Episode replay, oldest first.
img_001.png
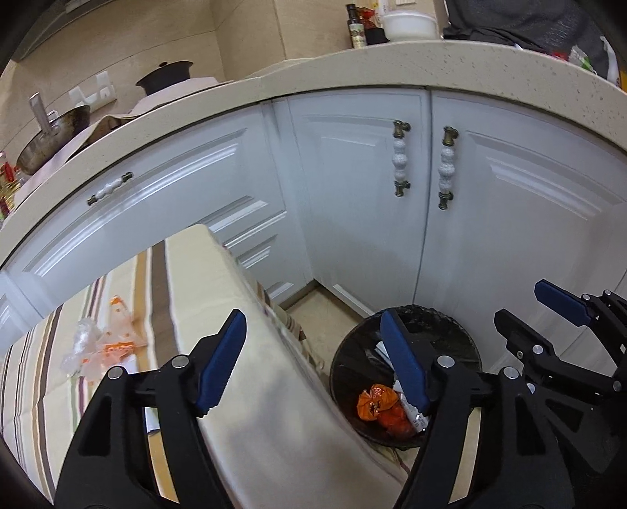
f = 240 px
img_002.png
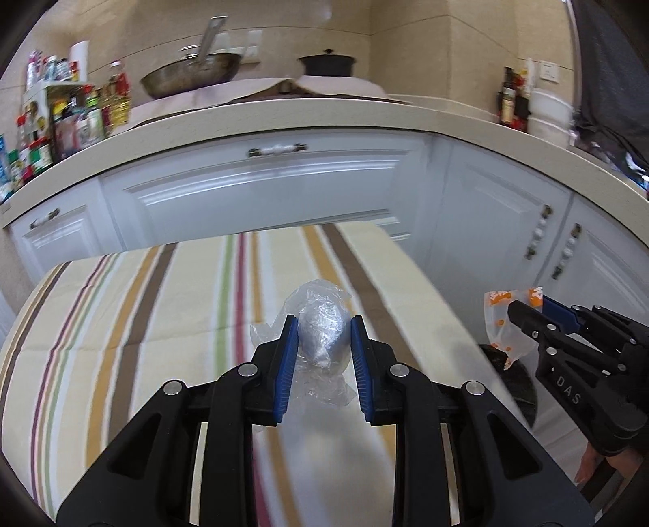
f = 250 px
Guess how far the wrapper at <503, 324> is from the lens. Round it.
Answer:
About 6 in
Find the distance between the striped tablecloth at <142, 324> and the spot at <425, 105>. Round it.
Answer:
About 36 in
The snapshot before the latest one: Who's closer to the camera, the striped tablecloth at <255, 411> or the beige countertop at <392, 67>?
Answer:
The striped tablecloth
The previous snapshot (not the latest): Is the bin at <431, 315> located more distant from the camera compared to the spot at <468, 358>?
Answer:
Yep
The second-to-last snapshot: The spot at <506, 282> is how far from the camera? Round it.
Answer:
About 11 in
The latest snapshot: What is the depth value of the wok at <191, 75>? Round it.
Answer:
About 17 in
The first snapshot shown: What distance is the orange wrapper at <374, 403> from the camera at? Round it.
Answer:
About 15 in
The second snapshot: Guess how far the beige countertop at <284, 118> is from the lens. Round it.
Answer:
About 16 in
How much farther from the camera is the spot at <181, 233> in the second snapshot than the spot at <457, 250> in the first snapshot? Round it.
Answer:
6 in
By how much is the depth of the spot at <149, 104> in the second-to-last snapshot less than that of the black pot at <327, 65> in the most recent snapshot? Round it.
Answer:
7 in
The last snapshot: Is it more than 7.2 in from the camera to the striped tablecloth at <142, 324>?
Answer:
Yep
